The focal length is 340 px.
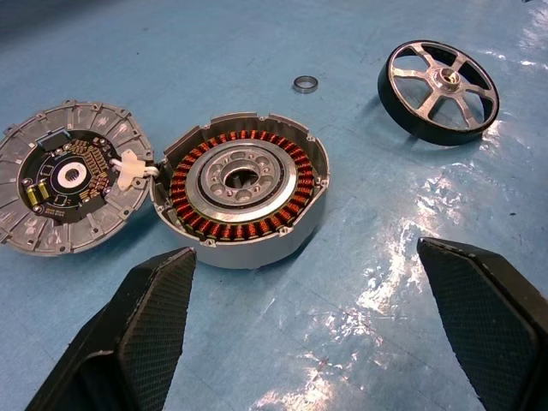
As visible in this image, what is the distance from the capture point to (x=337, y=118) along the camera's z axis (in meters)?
0.25

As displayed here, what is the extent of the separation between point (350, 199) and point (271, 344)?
9.4 centimetres

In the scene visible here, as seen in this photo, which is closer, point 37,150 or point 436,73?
point 37,150

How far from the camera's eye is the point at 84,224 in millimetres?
166

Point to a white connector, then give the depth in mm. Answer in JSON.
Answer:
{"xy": [131, 168], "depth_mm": 176}

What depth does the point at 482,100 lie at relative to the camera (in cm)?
24.6

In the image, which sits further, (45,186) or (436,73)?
(436,73)

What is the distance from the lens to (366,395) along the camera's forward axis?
137mm

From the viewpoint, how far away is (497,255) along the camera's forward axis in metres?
0.08

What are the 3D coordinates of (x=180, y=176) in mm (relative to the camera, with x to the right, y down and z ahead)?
(-51, -16, 185)

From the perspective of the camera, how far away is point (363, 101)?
0.846ft

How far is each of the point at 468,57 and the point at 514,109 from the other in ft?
0.17

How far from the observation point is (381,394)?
137 mm

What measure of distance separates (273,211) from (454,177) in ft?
0.40

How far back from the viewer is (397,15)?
1.138ft

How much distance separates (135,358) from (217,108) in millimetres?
224

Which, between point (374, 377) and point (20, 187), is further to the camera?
point (20, 187)

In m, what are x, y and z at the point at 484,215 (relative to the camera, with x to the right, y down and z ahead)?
(0.119, 0.005, 0.189)
